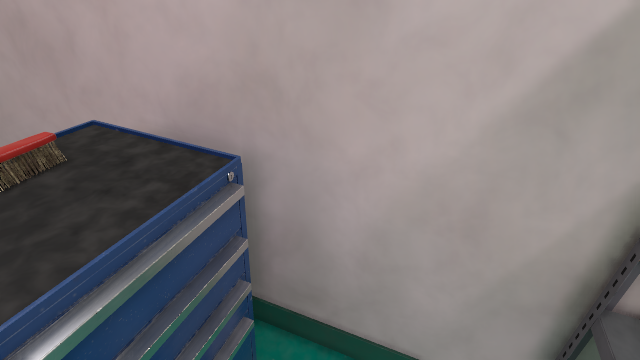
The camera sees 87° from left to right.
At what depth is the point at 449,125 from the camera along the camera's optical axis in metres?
0.75

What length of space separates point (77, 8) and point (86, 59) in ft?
0.49

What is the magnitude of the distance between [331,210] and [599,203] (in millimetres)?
618

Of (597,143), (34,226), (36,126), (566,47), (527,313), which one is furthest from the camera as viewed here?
(36,126)

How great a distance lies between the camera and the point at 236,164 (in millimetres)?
754

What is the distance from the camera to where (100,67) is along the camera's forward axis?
1070 millimetres

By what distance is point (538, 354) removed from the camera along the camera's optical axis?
948 millimetres

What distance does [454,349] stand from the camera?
41.74 inches

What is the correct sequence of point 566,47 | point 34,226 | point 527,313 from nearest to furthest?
point 34,226
point 566,47
point 527,313

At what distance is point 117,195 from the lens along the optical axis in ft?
2.06

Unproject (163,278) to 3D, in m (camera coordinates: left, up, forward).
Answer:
(0.284, -0.178, 0.615)

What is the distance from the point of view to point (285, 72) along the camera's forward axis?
2.754ft

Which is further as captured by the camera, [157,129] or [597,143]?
[157,129]

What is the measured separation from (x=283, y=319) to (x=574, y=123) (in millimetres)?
1117

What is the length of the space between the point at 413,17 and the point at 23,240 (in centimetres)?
77.9

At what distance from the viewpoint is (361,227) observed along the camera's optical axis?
3.198 ft

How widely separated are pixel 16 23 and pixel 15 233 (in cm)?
99.5

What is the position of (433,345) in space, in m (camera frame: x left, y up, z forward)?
(-0.363, -0.530, 1.087)

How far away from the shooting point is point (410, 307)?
1.05 meters

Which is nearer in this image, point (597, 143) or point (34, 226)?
point (34, 226)

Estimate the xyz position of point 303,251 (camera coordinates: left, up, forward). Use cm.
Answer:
(5.4, -23.4, 111.1)

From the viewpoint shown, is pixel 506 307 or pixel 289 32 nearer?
pixel 289 32

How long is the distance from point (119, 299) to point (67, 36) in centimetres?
98.4
